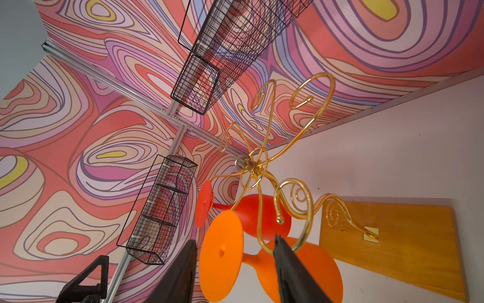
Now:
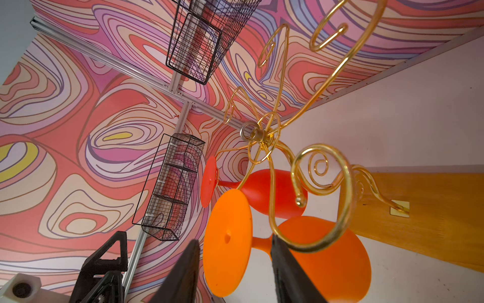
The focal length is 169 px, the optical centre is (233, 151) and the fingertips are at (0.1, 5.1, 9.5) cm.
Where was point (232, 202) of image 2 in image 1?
[227, 220]
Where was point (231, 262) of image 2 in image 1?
[225, 272]
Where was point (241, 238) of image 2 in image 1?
[234, 253]
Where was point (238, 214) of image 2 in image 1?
[232, 231]
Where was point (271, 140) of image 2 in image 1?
[260, 170]
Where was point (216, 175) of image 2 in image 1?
[211, 198]
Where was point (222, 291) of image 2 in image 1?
[216, 297]
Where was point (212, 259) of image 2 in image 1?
[207, 271]
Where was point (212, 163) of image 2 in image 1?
[208, 186]
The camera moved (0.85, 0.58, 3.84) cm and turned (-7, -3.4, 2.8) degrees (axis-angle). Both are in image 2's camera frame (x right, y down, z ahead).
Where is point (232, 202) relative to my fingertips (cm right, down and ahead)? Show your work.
In image 1: (227, 220)
Lens distortion: small
Corrected for the turn = (227, 220) rotated by (7, 3.4, -2.8) degrees = (240, 197)
Disparity in x = 240 − 232 = 8 px, too small to triangulate
Estimated depth ≈ 15.8 cm
Right of the camera ≈ -0.1 cm
Down from the camera ≈ 4.4 cm
Offset = (right, down, depth) − fingertips = (-0.1, 4.4, 15.8) − (0.1, 5.1, 9.5) = (-0.2, -0.7, 6.3) cm
Between the fingers? no
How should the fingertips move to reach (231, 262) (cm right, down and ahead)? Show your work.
In image 1: (225, 272)
Lens distortion: small, but non-square pixels can throw off triangulation
Estimated depth ≈ 13.2 cm
Right of the camera ≈ -0.2 cm
Down from the camera ≈ 8.1 cm
Offset = (right, down, depth) − fingertips = (-0.2, 8.1, 13.2) − (0.1, 5.1, 9.5) = (-0.3, 3.0, 3.7) cm
Between the fingers? no
